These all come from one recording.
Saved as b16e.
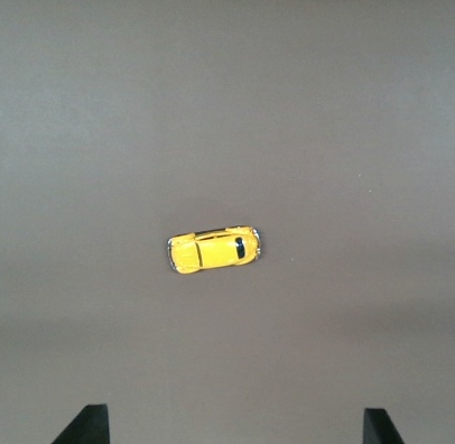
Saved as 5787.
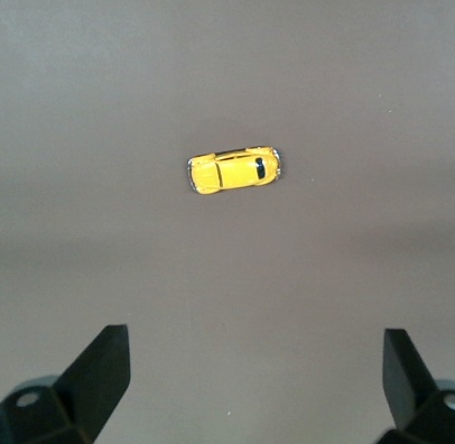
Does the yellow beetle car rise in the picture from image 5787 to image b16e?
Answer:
no
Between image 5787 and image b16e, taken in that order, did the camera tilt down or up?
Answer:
up
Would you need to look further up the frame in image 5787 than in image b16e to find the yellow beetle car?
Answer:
yes
